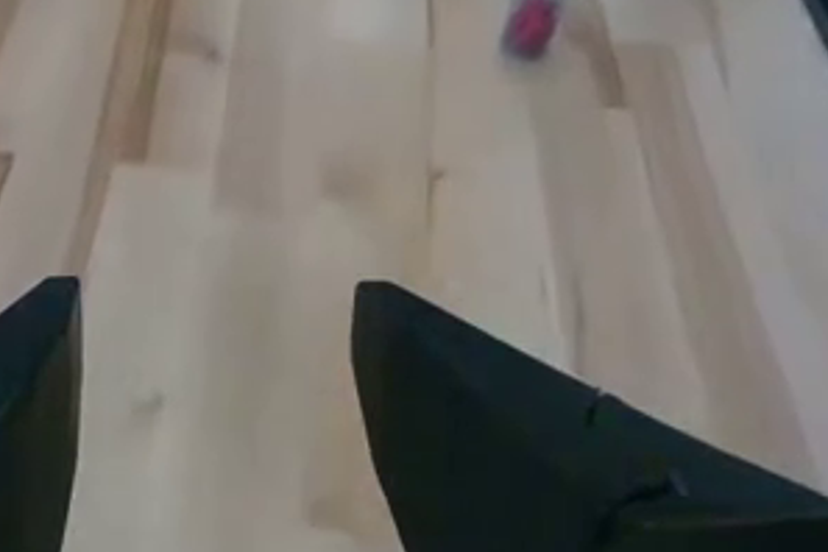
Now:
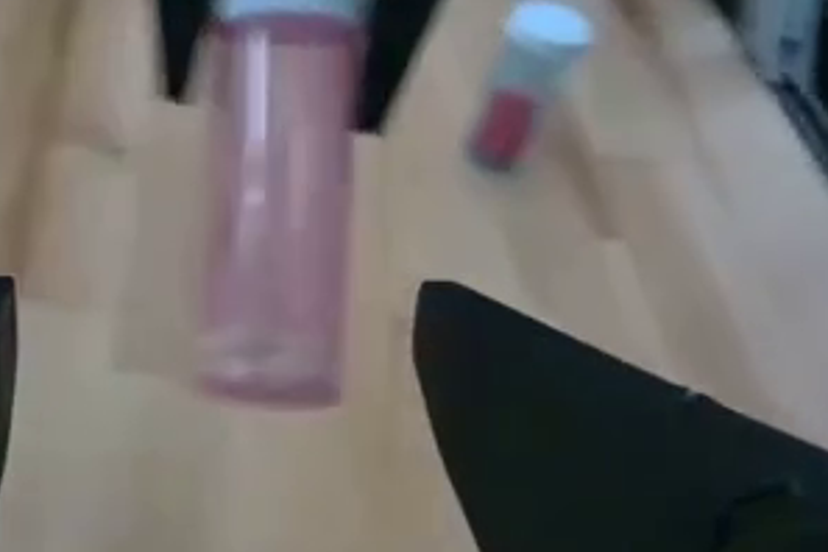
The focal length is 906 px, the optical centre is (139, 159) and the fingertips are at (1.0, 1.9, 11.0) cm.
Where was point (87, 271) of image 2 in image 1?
[194, 143]
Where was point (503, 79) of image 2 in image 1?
out of view
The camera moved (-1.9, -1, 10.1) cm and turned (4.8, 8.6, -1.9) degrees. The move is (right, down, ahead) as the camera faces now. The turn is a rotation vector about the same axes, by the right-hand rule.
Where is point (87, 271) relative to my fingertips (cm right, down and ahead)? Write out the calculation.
In image 1: (194, 143)
Lens distortion: small
Without the rotation = (194, 143) rotated by (-4.8, -8.6, 1.9) degrees = (57, 219)
Disparity in y = 219 − 271 = -52 px
Pixels from centre = 219 − 159 = 60 px
Depth = (focal length × move down − pixels from centre × move ahead) ÷ disparity = (906 × (-1) − 60 × 10.1) ÷ (-52) = (-906 − 606) ÷ (-52) = -1512 ÷ (-52) = 29.1 cm
Right of the camera = (x − centre x) × depth ÷ focal length = (87 − 139) × 29.1 ÷ 906 = -1.7 cm
Down from the camera = (y − centre y) × depth ÷ focal length = (271 − 159) × 29.1 ÷ 906 = 3.6 cm
From the fingertips = (right, down, depth) − fingertips = (-1.7, 3.6, 29.1) − (1.0, 1.9, 11.0) = (-2.7, 1.7, 18.1) cm
Would closing now pinch that exact spot? no
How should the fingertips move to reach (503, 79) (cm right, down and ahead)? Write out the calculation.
In image 1: out of view, so can't triangulate
Estimated depth ≈ 32.3 cm
Right of the camera = (x − centre x) × depth ÷ focal length = (503 − 139) × 32.3 ÷ 906 = 13.0 cm
Down from the camera = (y − centre y) × depth ÷ focal length = (79 − 159) × 32.3 ÷ 906 = -2.9 cm
From the fingertips = (right, down, depth) − fingertips = (13.0, -2.9, 32.3) − (1.0, 1.9, 11.0) = (12.0, -4.8, 21.3) cm
Would closing now pinch that exact spot? no
